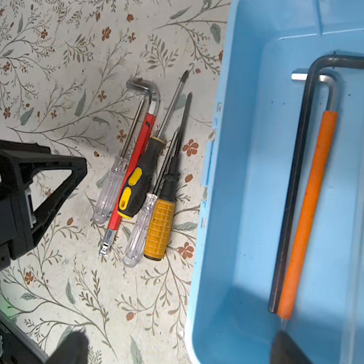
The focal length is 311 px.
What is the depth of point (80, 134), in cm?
39.9
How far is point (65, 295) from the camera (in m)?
0.371
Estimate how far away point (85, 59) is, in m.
0.414
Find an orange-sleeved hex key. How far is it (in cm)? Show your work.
Location: (310, 210)
Edges: (289, 318), (332, 76)
Size in pixels = √((332 − 289)² + (318 − 76)²) = 246 px
Actual size ≈ 18.5 cm
Depth = focal length × actual size ÷ size in pixels = 311 × 18.5 ÷ 246 = 23.4 cm
